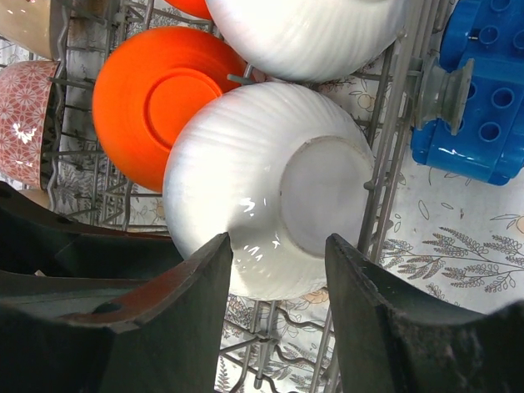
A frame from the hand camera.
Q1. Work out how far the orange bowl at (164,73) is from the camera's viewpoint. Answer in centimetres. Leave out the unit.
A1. 19.2

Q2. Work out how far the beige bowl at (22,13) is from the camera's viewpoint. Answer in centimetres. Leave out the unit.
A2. 26.1

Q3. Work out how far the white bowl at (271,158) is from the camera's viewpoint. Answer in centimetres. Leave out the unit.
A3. 15.2

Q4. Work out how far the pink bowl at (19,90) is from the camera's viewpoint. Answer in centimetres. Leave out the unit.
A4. 26.8

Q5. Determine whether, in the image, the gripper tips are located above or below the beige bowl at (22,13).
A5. Below.

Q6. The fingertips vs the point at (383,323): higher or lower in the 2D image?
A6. Higher.

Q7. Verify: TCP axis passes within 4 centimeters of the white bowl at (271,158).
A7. Yes.

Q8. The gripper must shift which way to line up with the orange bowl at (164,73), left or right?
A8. left

